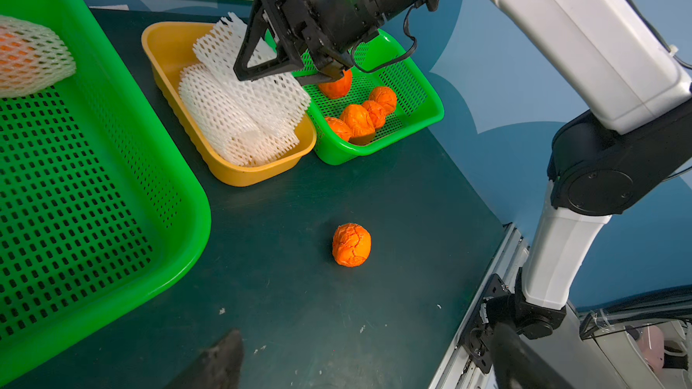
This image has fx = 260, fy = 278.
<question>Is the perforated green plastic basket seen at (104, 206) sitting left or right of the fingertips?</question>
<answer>Hmm, left.</answer>
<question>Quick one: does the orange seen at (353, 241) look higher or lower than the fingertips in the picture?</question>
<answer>The orange seen at (353, 241) is higher in the picture.</answer>
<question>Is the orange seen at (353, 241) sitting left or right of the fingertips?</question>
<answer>Hmm, left.</answer>
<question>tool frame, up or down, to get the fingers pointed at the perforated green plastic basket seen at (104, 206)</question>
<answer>The gripper should go down.</answer>
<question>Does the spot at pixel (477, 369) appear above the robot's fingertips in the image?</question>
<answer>No.</answer>
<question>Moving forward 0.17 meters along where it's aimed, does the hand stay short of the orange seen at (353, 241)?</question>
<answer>yes</answer>
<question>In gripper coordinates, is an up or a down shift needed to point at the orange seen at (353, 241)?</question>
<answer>Shift down.</answer>
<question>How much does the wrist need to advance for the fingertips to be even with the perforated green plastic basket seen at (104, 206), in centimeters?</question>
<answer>17.4 centimeters in the pointing direction.</answer>
